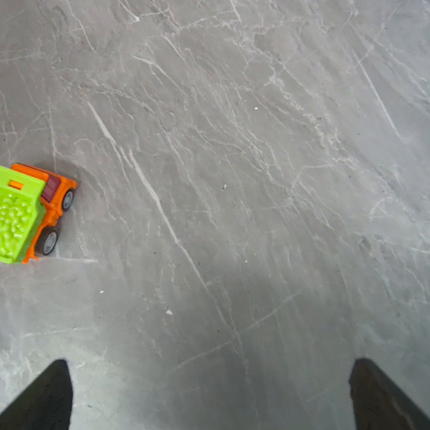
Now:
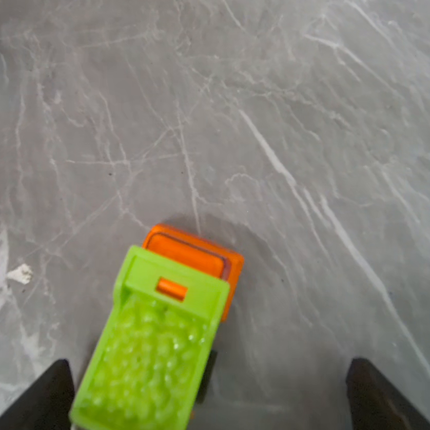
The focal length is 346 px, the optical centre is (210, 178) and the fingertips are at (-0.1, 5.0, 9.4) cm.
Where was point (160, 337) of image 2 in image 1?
[10, 209]
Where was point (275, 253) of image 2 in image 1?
[99, 182]
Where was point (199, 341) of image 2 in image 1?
[31, 212]
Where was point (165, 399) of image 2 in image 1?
[11, 237]
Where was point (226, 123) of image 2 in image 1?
[78, 109]
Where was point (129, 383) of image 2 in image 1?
out of view
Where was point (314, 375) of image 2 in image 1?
[113, 243]
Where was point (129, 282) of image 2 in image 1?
out of view
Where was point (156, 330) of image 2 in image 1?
[8, 206]
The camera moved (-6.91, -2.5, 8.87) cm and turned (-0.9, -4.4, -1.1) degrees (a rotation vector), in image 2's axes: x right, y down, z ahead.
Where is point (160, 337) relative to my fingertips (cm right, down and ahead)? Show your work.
Same point in image 1: (10, 209)
Lens distortion: small
Corrected for the turn = (10, 209) rotated by (0.9, 4.4, 1.1) degrees = (44, 199)
Disparity in y = 199 - 337 = -138 px
Pixels from centre = 199 - 178 = 21 px
Depth = (focal length × move down - pixels from centre × move ahead) / disparity = (346 × (-2.5) - 21 × 8.87) / (-138) = (-865 - 186.27) / (-138) = -1051.27 / (-138) = 7.6 cm
Right of the camera ≈ -1.1 cm
Down from the camera ≈ 3.3 cm
From the fingertips = (right, down, depth) - fingertips = (-1.1, 3.3, 7.6) - (-0.1, 5.0, 9.4) = (-1.0, -1.7, -1.8) cm
Would closing now pinch that exact spot? no
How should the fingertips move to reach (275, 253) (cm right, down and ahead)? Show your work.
Same point in image 1: (99, 182)
Lens distortion: small
Corrected for the turn = (99, 182) rotated by (0.9, 4.4, 1.1) degrees = (128, 175)
Disparity in x = 128 - 275 = -147 px
Pixels from centre = 128 - 210 = -82 px
Depth = (focal length × move right - pixels from centre × move ahead) / disparity = (346 × (-6.91) - (-82) × 8.87) / (-147) = (-2390.86 - (-727.34)) / (-147) = -1663.52 / (-147) = 11.3 cm
Right of the camera ≈ 2.1 cm
Down from the camera ≈ 2.3 cm
From the fingertips = (right, down, depth) - fingertips = (2.1, 2.3, 11.3) - (-0.1, 5.0, 9.4) = (2.2, -2.7, 1.9) cm
Would closing now pinch that exact spot? no
